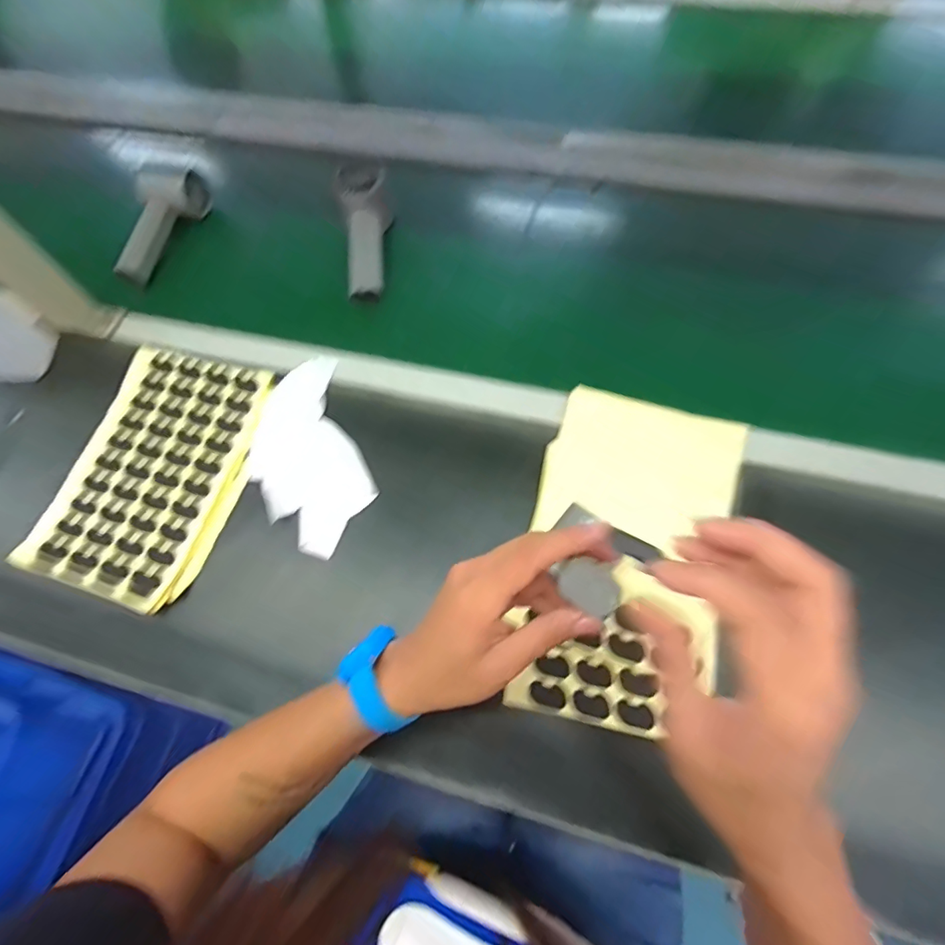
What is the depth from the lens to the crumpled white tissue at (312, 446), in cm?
46.7
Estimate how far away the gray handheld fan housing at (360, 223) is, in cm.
56.1
